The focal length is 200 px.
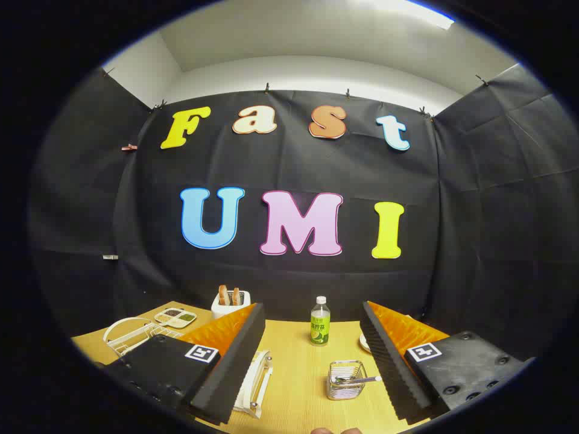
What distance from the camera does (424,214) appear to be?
0.83 meters

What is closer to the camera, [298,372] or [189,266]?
[298,372]

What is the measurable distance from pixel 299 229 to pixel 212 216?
15.36 inches

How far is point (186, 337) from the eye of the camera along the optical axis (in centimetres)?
7.7

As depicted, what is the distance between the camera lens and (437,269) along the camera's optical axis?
79.5 centimetres

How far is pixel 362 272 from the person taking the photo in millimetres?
798

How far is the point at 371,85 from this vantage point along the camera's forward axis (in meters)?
0.95

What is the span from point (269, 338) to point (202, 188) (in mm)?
771

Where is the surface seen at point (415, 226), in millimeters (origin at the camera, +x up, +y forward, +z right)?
(-48, 828, 612)

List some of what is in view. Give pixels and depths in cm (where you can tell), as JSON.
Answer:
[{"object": "small wire basket", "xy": [346, 380]}, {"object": "green-labelled bottle", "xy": [319, 323], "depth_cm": 50.1}, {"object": "white toaster", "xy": [230, 303], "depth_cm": 57.1}, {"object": "white wire dish rack", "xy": [129, 335]}, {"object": "divided snack tray", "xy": [176, 317], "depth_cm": 60.8}, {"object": "wooden table", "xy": [294, 398]}]

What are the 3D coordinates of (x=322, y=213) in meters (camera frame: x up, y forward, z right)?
(0.017, 0.832, 0.141)

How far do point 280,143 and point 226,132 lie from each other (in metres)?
0.30

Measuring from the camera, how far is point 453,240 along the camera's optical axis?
733mm

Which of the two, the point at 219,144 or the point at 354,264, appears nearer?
the point at 354,264

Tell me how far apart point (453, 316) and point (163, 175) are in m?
1.71

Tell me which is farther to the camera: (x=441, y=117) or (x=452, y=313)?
(x=441, y=117)

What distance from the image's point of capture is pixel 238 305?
1.831 feet

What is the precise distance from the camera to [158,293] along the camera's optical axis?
2.644ft
